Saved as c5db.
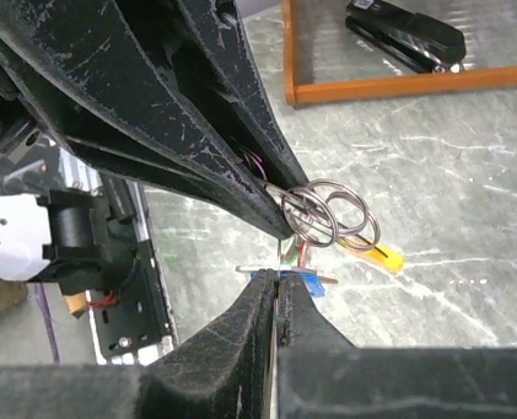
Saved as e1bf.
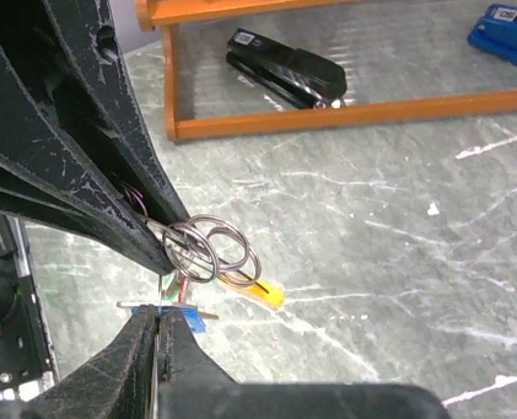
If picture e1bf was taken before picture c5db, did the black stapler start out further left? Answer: yes
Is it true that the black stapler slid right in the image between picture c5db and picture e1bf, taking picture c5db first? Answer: no
